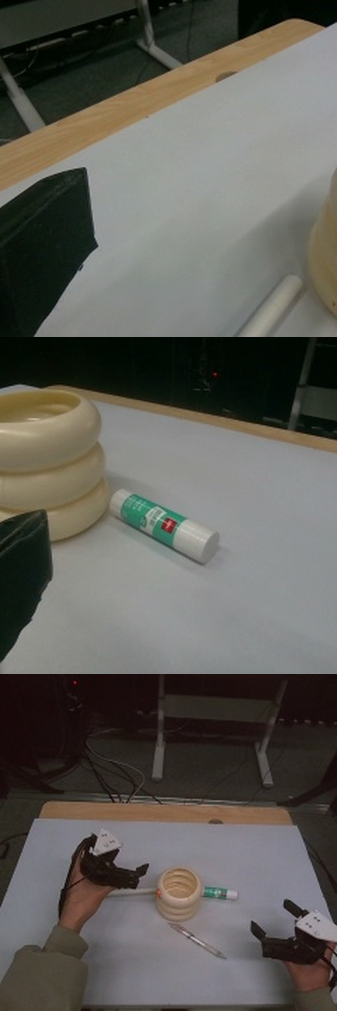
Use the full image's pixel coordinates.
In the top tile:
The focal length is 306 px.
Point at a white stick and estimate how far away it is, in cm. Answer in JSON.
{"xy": [271, 309], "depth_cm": 20.1}
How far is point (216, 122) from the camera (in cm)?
34.7
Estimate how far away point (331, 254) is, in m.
0.176
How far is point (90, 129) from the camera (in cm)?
37.3
